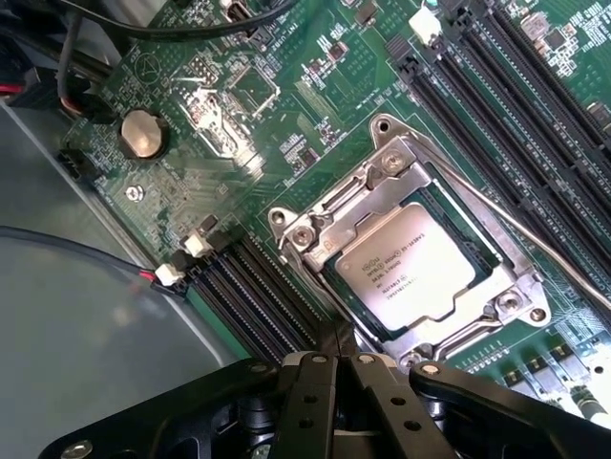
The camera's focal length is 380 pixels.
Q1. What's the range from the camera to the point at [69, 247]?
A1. Estimated at 15.0 cm.

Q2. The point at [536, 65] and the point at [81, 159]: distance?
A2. I get 19.1 cm.

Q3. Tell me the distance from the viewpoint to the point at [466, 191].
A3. I'd estimate 14.1 cm.

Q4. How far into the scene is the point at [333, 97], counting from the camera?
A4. 14.7 cm or so.

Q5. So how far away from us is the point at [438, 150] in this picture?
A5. 14.0 cm.

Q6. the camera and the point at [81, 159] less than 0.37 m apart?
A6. Yep

